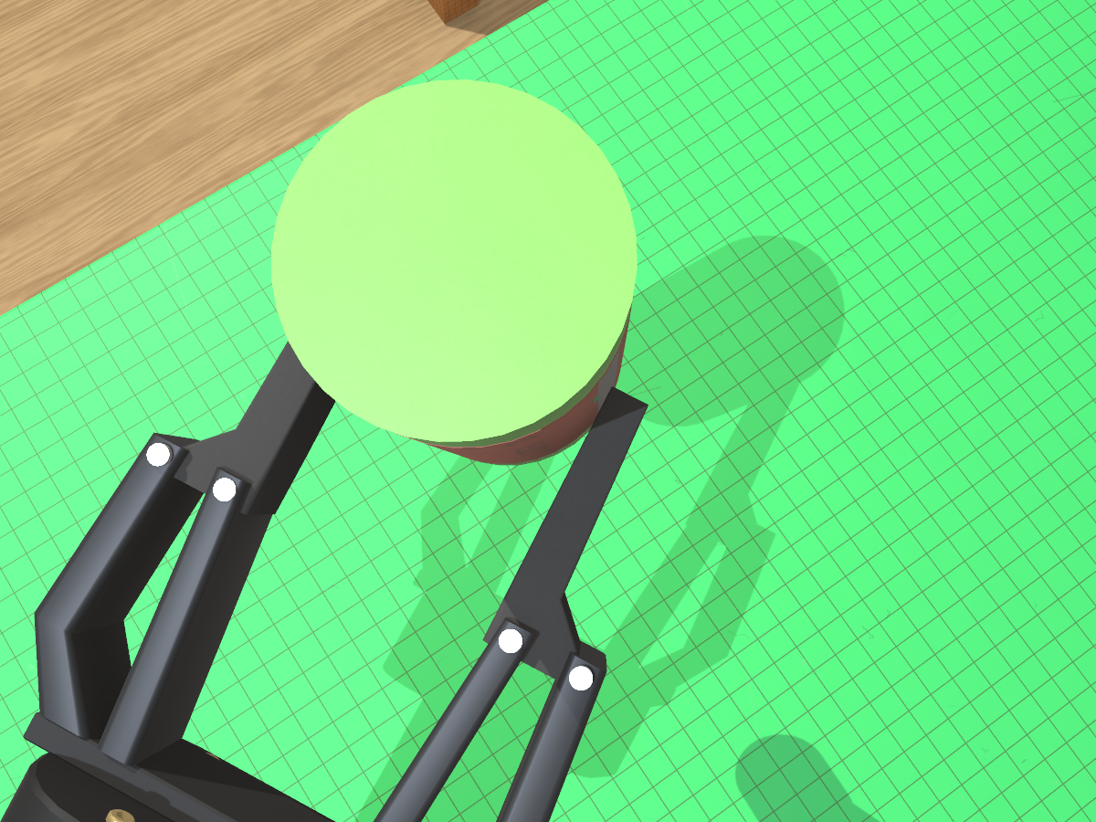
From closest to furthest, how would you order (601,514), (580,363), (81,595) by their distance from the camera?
(580,363), (81,595), (601,514)

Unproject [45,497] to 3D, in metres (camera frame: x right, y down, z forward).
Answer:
(-0.199, 0.034, 0.422)

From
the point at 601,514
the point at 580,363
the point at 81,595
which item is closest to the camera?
the point at 580,363

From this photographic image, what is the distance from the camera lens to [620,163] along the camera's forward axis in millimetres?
463

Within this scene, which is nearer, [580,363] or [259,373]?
[580,363]

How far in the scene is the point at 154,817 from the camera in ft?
0.67

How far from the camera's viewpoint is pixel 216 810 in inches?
8.06

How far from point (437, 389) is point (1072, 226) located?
0.40 meters

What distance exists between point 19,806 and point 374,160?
0.14 metres

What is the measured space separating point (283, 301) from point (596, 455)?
0.08 meters

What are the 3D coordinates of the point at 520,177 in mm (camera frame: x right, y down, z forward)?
(-4, -33, 153)

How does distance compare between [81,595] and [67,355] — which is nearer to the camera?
[81,595]

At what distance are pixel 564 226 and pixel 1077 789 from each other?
36.9 centimetres

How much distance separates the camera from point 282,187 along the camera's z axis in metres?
0.46

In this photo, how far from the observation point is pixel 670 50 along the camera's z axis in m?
0.48

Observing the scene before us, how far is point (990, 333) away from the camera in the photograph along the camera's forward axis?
1.478 feet

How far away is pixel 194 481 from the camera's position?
0.21 metres

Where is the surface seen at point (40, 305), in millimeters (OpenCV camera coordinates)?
(-209, -43, 439)

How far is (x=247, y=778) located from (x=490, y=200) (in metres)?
0.14

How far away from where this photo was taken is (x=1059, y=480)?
1.434ft

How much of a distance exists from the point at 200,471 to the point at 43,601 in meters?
0.04

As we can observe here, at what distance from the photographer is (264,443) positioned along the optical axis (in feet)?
0.69

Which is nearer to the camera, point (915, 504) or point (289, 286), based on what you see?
point (289, 286)
